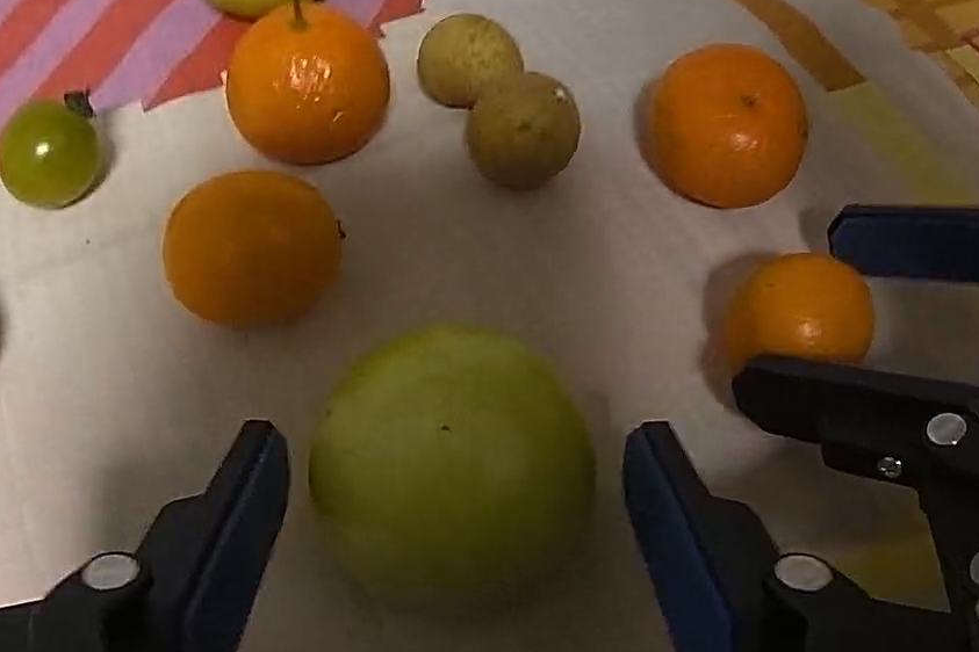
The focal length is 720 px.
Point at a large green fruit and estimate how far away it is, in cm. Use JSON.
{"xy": [453, 447], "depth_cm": 9.9}
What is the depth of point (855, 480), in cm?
13.9
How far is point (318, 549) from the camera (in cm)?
12.8
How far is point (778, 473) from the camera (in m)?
0.140
